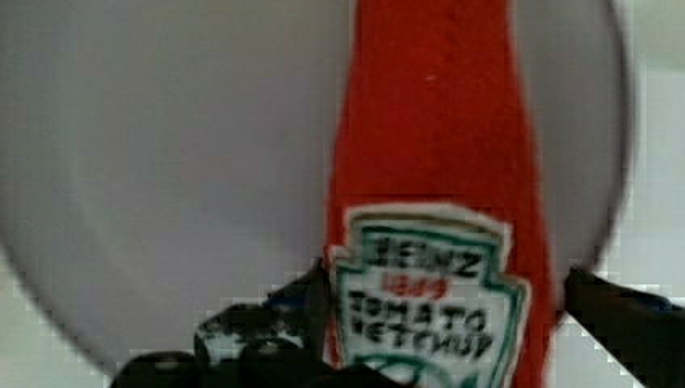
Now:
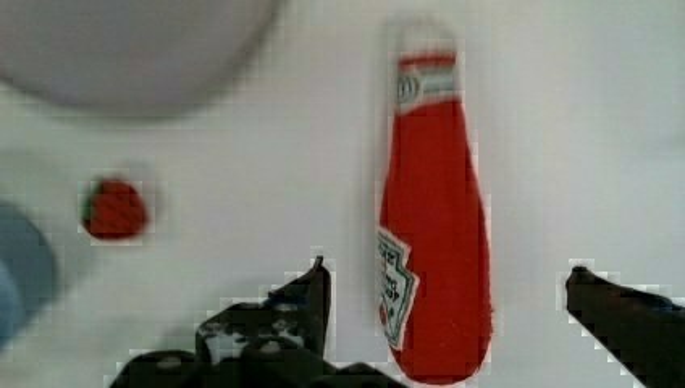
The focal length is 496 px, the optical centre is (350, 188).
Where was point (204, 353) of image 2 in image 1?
on the gripper
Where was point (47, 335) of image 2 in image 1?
out of view
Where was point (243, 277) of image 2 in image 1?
out of view
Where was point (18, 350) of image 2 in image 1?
out of view
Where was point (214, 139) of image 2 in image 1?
out of view
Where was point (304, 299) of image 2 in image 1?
on the gripper
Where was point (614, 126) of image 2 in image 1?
out of view
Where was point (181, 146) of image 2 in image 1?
out of view
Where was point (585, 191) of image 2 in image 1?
out of view
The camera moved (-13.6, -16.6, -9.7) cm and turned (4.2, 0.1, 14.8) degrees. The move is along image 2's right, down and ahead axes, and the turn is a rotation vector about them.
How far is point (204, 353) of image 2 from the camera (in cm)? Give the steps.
Same point in image 1: it moves with the camera, so can't triangulate
Estimated depth: about 9.7 cm
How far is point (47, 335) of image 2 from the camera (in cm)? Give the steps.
Same point in image 1: out of view, so can't triangulate
Estimated depth: about 30.3 cm
